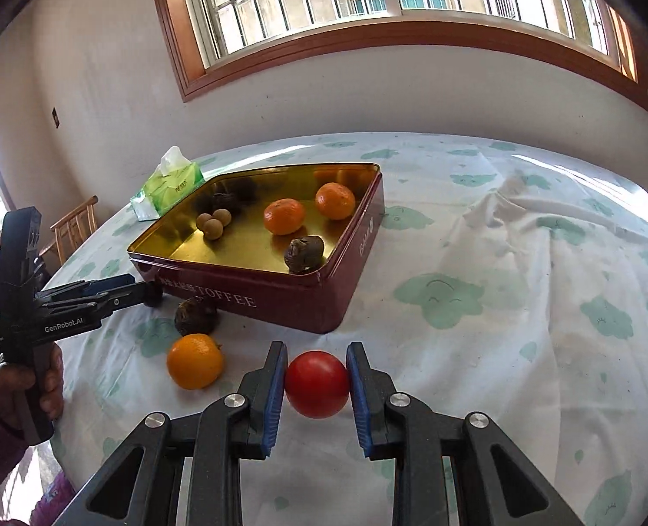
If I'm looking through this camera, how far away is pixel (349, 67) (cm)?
Close to 55.5 cm.
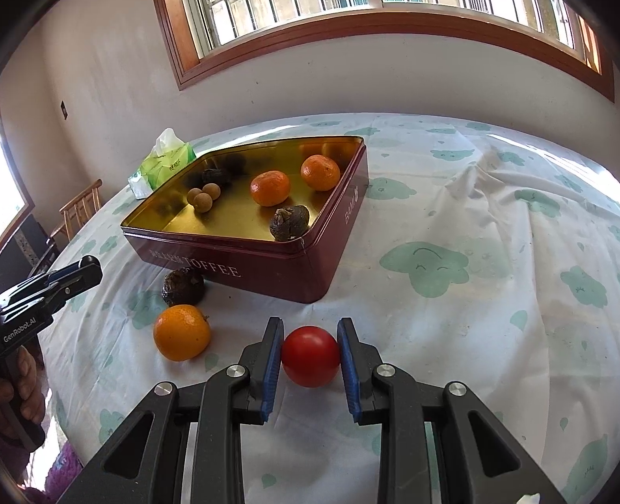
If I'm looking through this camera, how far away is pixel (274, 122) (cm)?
Close to 56.8 cm.
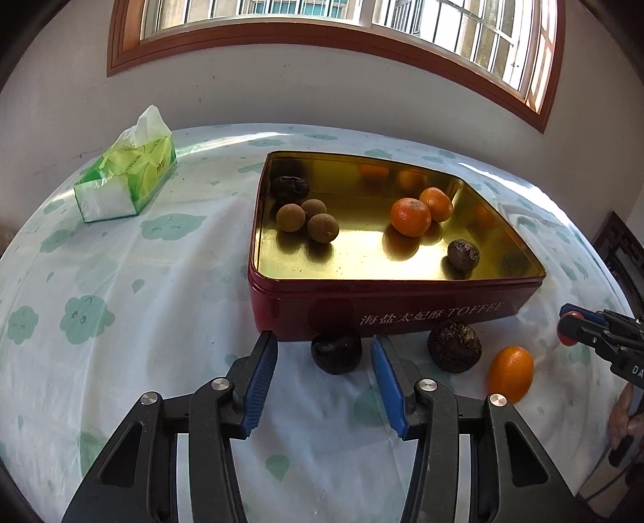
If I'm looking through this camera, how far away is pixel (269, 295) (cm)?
Close to 11.2 cm.
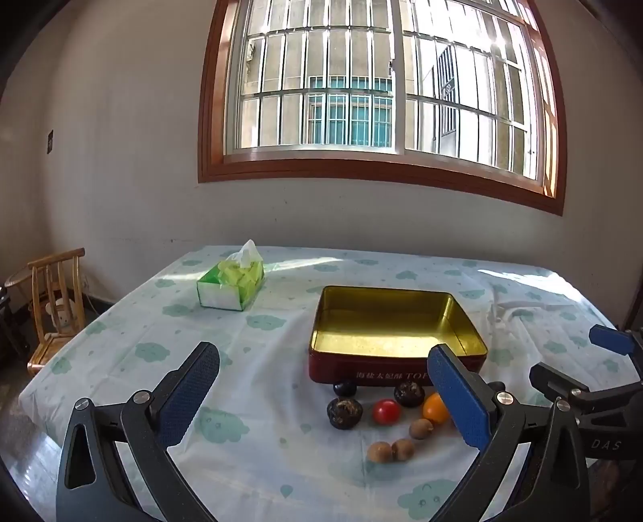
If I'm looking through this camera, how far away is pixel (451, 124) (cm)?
Close to 83.3 cm.
